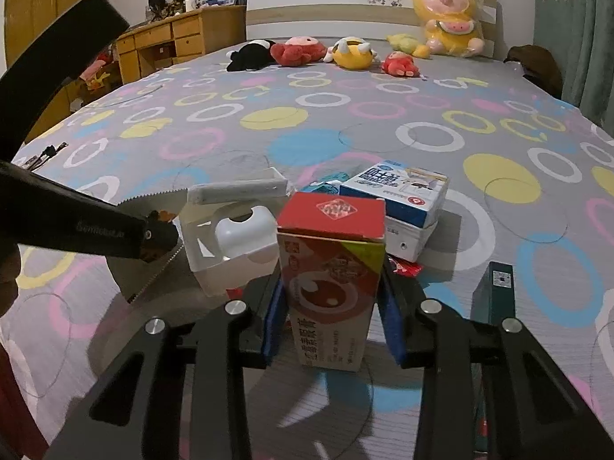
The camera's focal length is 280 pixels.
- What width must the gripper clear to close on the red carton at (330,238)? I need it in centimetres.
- Best guess: 3.1 centimetres.
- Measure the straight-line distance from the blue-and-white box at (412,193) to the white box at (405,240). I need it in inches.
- The distance is about 1.2 inches.
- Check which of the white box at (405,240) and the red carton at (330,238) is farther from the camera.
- That would be the white box.
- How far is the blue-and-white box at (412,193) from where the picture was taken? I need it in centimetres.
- 17.5 centimetres from the camera.
